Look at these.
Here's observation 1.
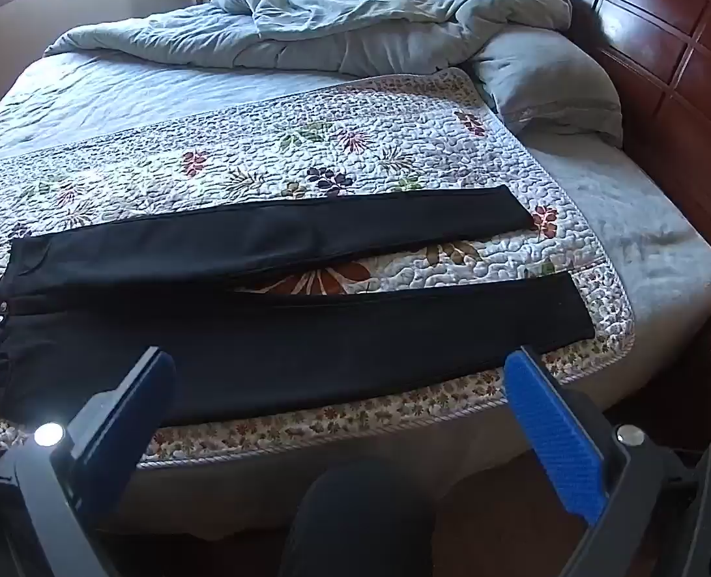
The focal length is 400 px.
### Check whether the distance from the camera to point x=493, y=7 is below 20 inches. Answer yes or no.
no

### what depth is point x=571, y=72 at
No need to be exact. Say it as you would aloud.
thirty inches

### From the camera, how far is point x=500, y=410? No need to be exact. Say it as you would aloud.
nineteen inches

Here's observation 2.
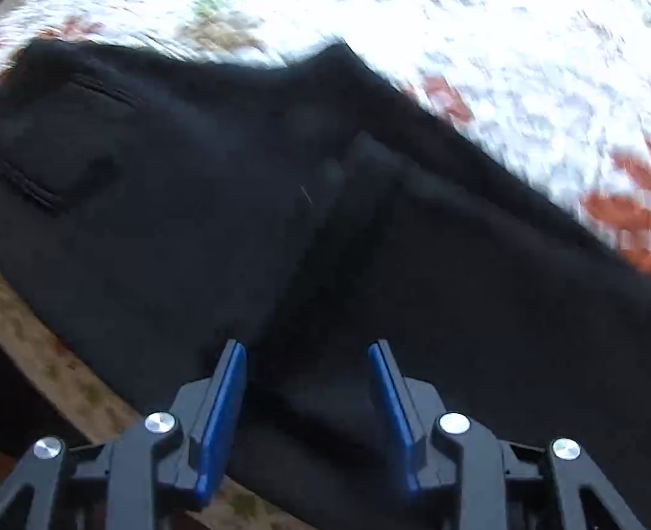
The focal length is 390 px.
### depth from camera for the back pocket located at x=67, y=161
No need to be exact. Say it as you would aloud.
eight inches

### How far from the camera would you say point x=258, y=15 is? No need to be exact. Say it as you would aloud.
eleven inches

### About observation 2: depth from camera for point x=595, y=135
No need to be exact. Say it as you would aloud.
eight inches

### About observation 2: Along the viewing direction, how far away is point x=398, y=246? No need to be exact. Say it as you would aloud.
seven inches

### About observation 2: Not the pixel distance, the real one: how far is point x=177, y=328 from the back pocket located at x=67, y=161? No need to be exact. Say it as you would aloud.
six inches

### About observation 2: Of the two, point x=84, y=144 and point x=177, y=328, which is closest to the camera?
point x=177, y=328

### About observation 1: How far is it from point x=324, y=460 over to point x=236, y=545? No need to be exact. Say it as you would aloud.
sixteen inches

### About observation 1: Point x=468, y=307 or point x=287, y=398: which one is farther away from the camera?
point x=468, y=307

